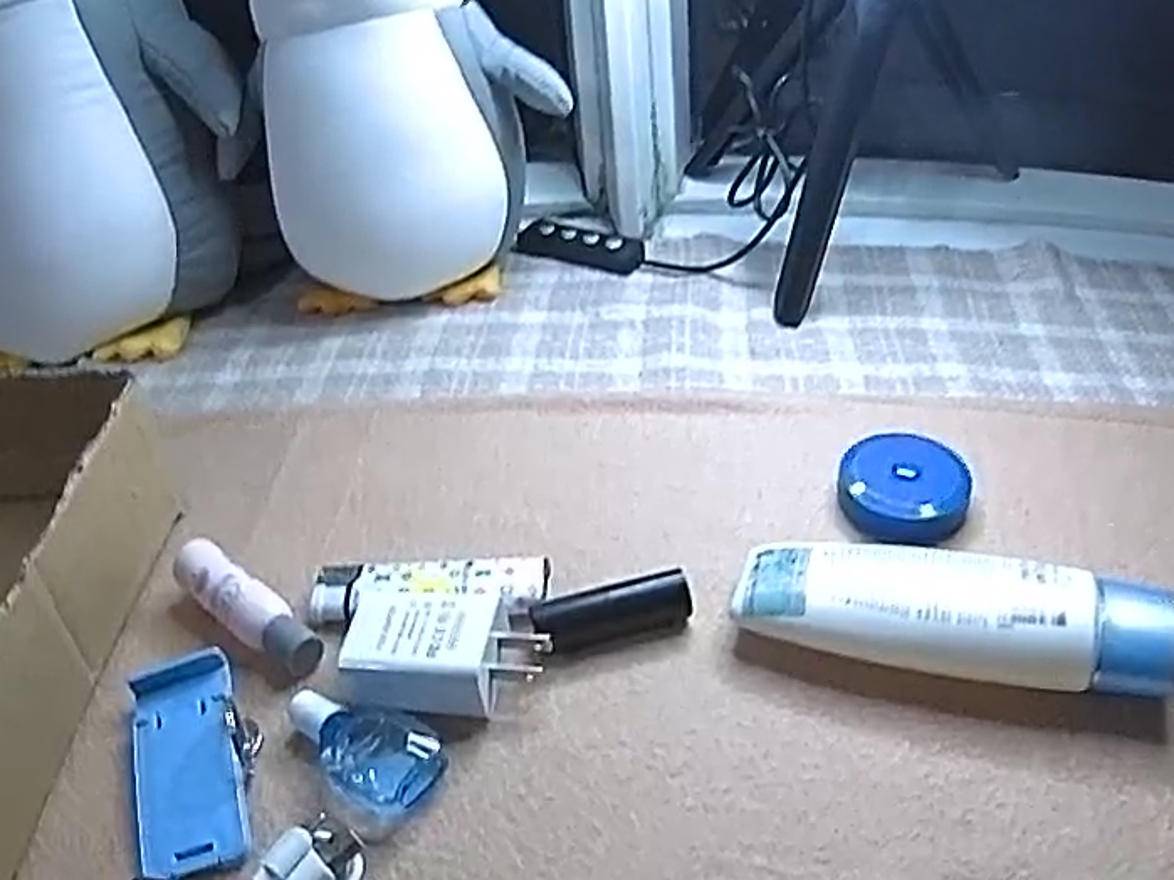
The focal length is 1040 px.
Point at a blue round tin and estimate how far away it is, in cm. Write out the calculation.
Location: (902, 487)
Edges: (835, 484), (972, 493)
Apparent size = √((972 - 835)² + (493 - 484)²) = 137 px
Actual size ≈ 5.0 cm
Depth = focal length · actual size / apparent size = 1040 · 5.0 / 137 = 38.0 cm
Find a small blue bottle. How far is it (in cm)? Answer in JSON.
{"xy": [387, 761], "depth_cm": 29.3}
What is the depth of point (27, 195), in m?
0.416
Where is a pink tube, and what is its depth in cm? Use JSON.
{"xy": [244, 602], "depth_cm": 33.2}
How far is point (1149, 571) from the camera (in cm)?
34.4
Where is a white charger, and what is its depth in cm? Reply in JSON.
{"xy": [429, 660], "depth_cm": 30.3}
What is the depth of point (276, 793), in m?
0.299
